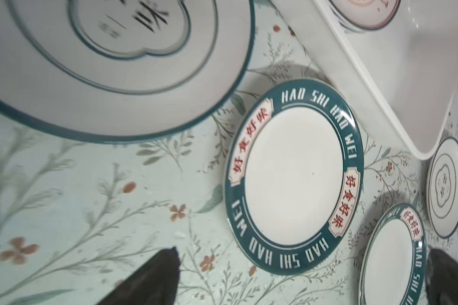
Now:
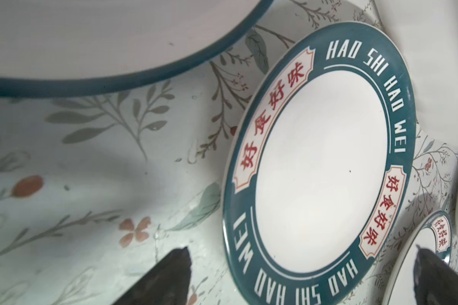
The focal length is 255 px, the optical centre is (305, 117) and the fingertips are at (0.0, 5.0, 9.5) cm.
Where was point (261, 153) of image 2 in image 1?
[245, 163]
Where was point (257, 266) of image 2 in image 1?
[250, 234]
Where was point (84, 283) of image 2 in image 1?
[154, 240]
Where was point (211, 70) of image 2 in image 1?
[212, 119]
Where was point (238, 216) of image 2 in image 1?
[234, 201]
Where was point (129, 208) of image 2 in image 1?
[174, 199]
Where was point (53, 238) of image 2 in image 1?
[140, 214]
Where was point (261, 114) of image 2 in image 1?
[242, 140]
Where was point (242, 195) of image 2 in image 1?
[236, 188]
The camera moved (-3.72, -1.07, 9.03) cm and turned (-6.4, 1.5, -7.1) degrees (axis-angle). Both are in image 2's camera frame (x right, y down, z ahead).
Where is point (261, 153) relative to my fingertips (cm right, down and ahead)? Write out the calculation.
In image 1: (245, 163)
Lens distortion: small
With the camera's turn undone = (245, 163) rotated by (6.4, -1.5, 7.1) degrees = (235, 126)
Disparity in y = 126 - 153 = -27 px
Pixels from centre = 126 - 117 = 9 px
Depth = (focal length * move down - pixels from centre * move ahead) / disparity = (255 * (-1.07) - 9 * 9.03) / (-27) = (-272.85 - 81.27) / (-27) = -354.12 / (-27) = 13.1 cm
Right of the camera ~ -2.3 cm
Down from the camera ~ 1.7 cm
Offset = (right, down, depth) - fingertips = (-2.3, 1.7, 13.1) - (0.0, 5.0, 9.5) = (-2.3, -3.3, 3.6) cm
Would the fingertips close on that exact spot? no
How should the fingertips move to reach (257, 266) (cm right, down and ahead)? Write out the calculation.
In image 1: (250, 234)
Lens distortion: small
With the camera's turn undone = (250, 234) rotated by (6.4, -1.5, 7.1) degrees = (234, 194)
Disparity in y = 194 - 266 = -72 px
Pixels from centre = 194 - 117 = 77 px
Depth = (focal length * move down - pixels from centre * move ahead) / disparity = (255 * (-1.07) - 77 * 9.03) / (-72) = (-272.85 - 695.31) / (-72) = -968.16 / (-72) = 13.4 cm
Right of the camera ~ -2.5 cm
Down from the camera ~ 7.4 cm
Offset = (right, down, depth) - fingertips = (-2.5, 7.4, 13.4) - (0.0, 5.0, 9.5) = (-2.5, 2.4, 3.9) cm
Would the fingertips close on that exact spot? no
